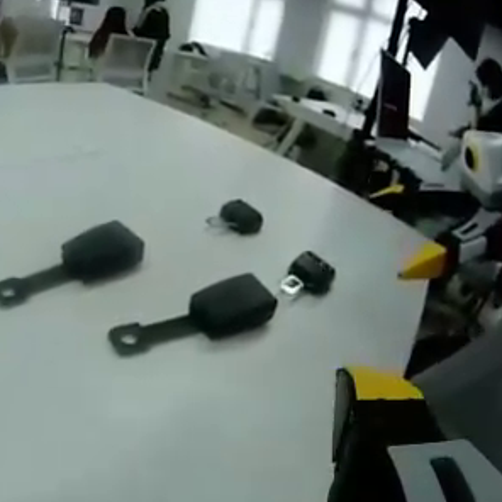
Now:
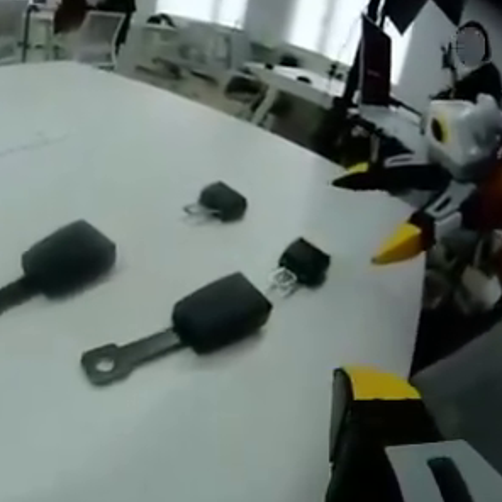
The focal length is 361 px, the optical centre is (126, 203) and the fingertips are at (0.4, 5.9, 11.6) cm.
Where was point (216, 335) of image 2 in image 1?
[228, 325]
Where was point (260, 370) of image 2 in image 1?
[267, 357]
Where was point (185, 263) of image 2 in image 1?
[204, 265]
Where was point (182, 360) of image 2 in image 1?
[197, 342]
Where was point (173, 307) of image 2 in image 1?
[191, 298]
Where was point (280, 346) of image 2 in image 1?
[286, 340]
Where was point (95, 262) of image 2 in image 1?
[125, 257]
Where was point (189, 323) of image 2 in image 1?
[205, 313]
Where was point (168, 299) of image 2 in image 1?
[187, 291]
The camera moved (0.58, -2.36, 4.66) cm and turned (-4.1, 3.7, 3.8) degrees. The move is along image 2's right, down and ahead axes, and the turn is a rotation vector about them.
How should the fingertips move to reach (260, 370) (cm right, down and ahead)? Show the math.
Same point in image 1: (267, 357)
Lens distortion: large, but it has little effect on this depth
Without the rotation = (267, 357) rotated by (4.1, -3.7, -3.8) degrees = (246, 316)
Parallax in y = 316 - 370 = -54 px
Pixels from centre = 316 - 203 = 113 px
Depth = (focal length * move down - pixels from centre * move ahead) / parallax = (361 * (-2.36) - 113 * 4.66) / (-54) = (-851.96 - 526.58) / (-54) = -1378.54 / (-54) = 25.5 cm
Right of the camera ~ 10.9 cm
Down from the camera ~ 13.5 cm
From the fingertips = (right, down, depth) - fingertips = (10.9, 13.5, 25.5) - (0.4, 5.9, 11.6) = (10.5, 7.6, 13.9) cm
Between the fingers? no
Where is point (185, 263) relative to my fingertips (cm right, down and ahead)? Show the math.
Same point in image 1: (204, 265)
Lens distortion: small
Without the rotation = (204, 265) rotated by (4.1, -3.7, -3.8) degrees = (182, 234)
Parallax in y = 234 - 263 = -29 px
Pixels from centre = 234 - 203 = 31 px
Depth = (focal length * move down - pixels from centre * move ahead) / parallax = (361 * (-2.36) - 31 * 4.66) / (-29) = (-851.96 - 144.46) / (-29) = -996.42 / (-29) = 34.4 cm
Right of the camera ~ 5.7 cm
Down from the camera ~ 5.9 cm
From the fingertips = (right, down, depth) - fingertips = (5.7, 5.9, 34.4) - (0.4, 5.9, 11.6) = (5.3, 0.0, 22.8) cm
Between the fingers? no
